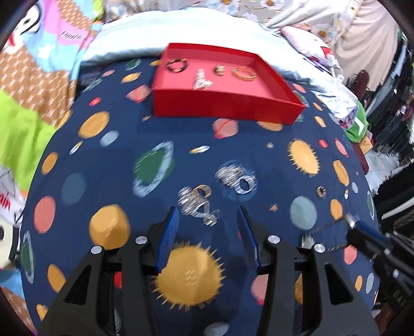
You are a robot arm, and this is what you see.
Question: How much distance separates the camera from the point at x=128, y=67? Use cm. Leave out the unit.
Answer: 29.7

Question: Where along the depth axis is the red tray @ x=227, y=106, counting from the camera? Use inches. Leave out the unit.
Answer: 8.4

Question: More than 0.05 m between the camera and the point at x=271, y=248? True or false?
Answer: True.

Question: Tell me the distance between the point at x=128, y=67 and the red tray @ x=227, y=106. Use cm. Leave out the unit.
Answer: 28.4

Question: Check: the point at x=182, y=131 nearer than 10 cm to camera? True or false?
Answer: False.

